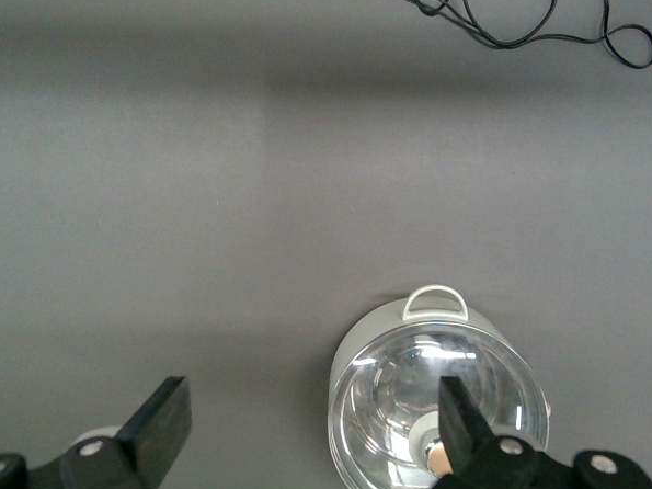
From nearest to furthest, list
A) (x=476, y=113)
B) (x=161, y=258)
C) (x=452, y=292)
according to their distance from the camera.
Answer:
(x=452, y=292) → (x=476, y=113) → (x=161, y=258)

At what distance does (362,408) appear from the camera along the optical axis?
54.2cm

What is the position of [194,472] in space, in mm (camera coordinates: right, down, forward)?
(-192, 333, 621)

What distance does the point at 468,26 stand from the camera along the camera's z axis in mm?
552

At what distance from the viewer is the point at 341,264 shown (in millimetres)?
585

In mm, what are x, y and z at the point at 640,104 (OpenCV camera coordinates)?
(416, -185, 547)

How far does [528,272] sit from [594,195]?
13.4 centimetres

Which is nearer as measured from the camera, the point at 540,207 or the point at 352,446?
the point at 352,446

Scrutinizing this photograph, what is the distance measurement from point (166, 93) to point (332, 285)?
0.349m

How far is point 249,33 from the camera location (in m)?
0.569

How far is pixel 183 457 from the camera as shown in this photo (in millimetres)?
620

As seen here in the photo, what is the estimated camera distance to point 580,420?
22.90 inches

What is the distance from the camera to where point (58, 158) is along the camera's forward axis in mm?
596

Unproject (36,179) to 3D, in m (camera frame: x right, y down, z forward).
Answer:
(-0.408, -0.092, 0.600)

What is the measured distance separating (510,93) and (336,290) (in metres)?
0.351

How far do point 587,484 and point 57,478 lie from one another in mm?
121

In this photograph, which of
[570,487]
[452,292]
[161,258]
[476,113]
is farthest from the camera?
[161,258]

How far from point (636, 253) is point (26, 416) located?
35.23 inches

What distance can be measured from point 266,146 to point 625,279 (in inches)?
20.47

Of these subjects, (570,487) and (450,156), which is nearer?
(570,487)

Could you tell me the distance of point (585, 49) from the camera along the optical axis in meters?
0.546

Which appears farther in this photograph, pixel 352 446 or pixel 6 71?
pixel 6 71

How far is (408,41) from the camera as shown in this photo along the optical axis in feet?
1.831
